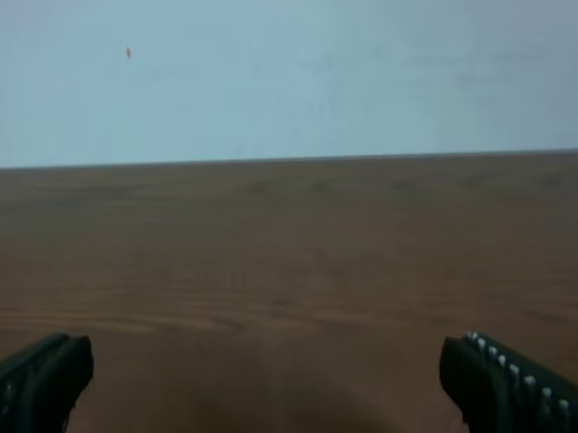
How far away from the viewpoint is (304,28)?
0.54m

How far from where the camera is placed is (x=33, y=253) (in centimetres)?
41.3

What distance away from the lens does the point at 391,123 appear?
60.1 cm

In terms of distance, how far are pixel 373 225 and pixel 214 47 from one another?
332 mm

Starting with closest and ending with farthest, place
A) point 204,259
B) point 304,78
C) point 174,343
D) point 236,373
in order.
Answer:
point 236,373, point 174,343, point 204,259, point 304,78

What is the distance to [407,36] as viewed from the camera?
1.780 feet

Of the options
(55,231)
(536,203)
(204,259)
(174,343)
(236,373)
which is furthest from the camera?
(536,203)

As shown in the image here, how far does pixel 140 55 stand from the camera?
0.54 m

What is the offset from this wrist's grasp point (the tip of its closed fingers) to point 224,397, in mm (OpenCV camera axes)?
(-39, 91, 171)

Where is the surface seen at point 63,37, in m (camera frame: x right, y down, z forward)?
(-0.318, -0.252, 0.530)

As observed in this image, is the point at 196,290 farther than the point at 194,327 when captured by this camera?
Yes

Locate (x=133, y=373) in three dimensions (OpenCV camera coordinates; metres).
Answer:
(-0.116, 0.116, 0.282)

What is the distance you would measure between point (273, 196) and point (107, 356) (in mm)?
285

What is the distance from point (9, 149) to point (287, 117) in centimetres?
45.2

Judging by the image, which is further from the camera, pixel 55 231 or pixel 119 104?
pixel 119 104

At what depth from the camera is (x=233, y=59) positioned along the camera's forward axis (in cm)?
55.1

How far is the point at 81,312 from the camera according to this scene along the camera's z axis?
0.34m

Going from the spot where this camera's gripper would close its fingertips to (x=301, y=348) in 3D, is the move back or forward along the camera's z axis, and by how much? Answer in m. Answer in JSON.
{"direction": "forward", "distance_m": 0.206}

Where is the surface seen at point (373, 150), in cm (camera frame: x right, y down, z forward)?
(13.2, -10.3, 62.2)

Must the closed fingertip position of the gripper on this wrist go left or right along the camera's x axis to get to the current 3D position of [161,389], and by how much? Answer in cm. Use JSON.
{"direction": "left", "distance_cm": 8.4}

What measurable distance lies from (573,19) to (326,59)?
1.087 feet

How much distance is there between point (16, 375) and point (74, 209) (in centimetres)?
48.6

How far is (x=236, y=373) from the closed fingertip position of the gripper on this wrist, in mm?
206

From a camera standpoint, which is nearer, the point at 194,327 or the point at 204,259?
the point at 194,327

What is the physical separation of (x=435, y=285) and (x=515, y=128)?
38.1cm

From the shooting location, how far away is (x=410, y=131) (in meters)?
0.61

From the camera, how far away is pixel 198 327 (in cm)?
32.0
